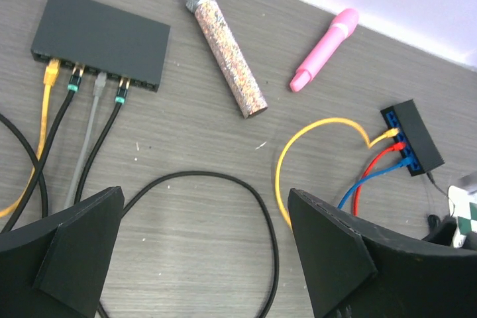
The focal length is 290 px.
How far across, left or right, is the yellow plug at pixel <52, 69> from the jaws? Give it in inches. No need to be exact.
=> In the left-right direction, the yellow plug at pixel <52, 69> is displaced from the claw by 7 in left.
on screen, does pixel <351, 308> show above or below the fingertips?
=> In the image, pixel <351, 308> is below the fingertips.
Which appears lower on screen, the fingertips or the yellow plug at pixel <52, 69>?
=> In the picture, the fingertips appear lower than the yellow plug at pixel <52, 69>.
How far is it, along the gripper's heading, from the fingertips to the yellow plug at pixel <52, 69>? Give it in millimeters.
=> The fingertips would draw level with the yellow plug at pixel <52, 69> after a forward move of 229 mm.
